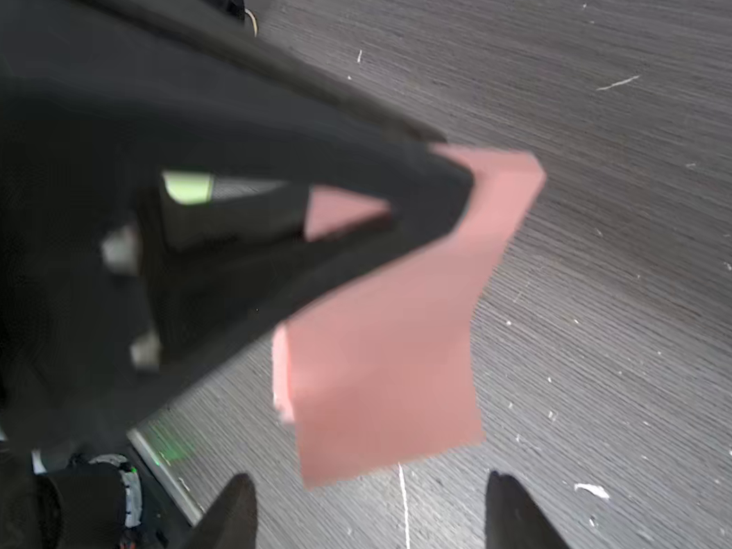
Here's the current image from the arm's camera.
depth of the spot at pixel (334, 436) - 115 millimeters
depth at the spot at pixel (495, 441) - 271 millimeters
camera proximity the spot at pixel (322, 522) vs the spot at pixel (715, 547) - the spot at pixel (715, 547)
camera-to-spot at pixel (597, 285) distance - 257 millimeters
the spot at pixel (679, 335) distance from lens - 237 millimeters
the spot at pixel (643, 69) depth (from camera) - 261 millimeters
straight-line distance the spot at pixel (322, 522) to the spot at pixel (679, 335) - 234 millimeters
